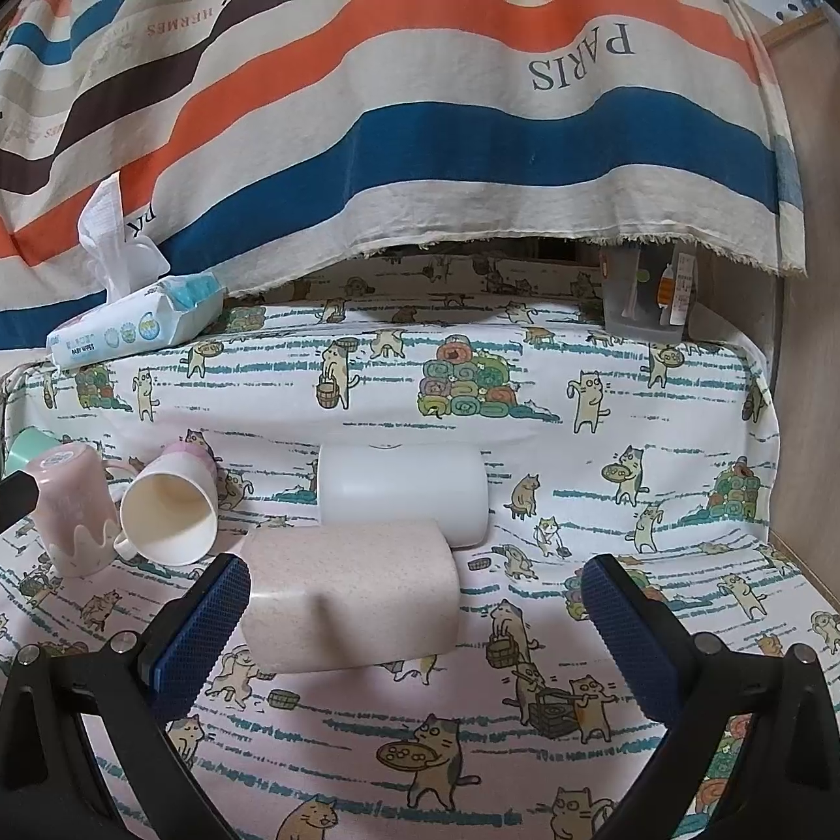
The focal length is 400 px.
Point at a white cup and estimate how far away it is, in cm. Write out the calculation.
Position in the image: (403, 493)
Edges: (317, 495), (489, 495)
Apparent size = 489 - 317 = 172 px
Real size ≈ 11.1 cm
Distance from the camera = focal length × real size / apparent size = 400 × 11.1 / 172 = 25.8 cm
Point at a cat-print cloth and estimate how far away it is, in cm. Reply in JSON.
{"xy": [645, 457], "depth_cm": 30.8}
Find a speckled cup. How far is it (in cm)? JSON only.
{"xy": [350, 598], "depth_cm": 16.4}
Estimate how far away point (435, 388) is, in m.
0.299
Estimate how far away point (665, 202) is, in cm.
18.9
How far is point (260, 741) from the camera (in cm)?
13.9
